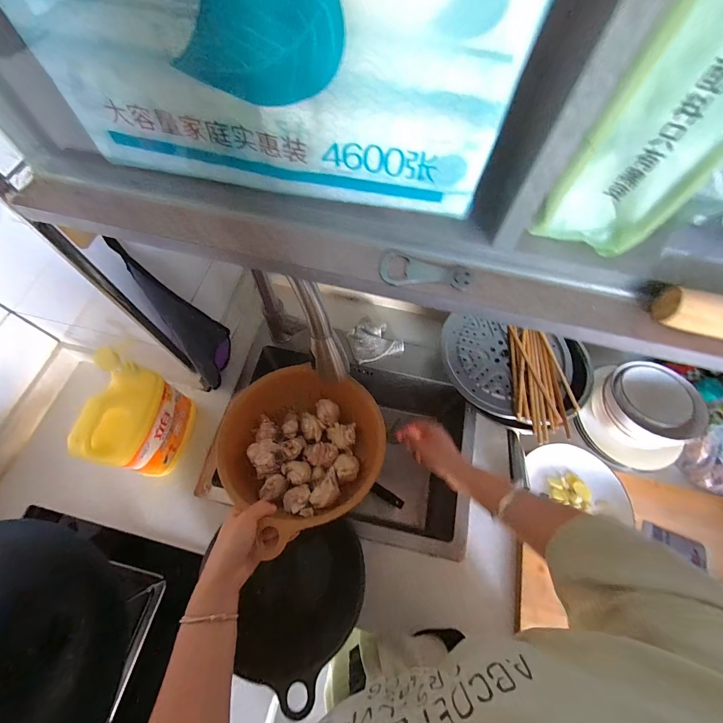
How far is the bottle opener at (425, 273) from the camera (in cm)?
27.6
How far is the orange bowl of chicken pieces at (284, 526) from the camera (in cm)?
50.2
